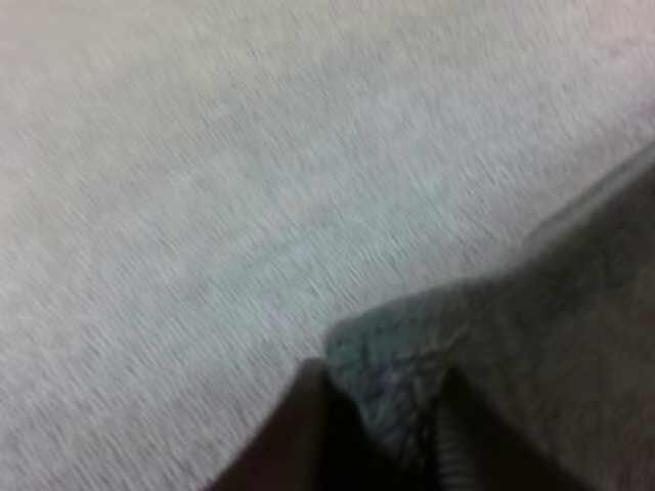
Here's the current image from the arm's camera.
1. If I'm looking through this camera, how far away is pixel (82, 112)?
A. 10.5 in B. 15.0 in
A.
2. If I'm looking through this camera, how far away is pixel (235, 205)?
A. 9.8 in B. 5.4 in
A.
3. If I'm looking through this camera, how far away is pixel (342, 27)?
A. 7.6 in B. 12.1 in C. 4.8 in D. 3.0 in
B.
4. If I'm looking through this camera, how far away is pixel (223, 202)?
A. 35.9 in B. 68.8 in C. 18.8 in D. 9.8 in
D.
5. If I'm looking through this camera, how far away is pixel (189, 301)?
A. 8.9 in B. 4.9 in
A.
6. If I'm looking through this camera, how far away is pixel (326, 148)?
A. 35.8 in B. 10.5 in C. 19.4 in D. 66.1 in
B.
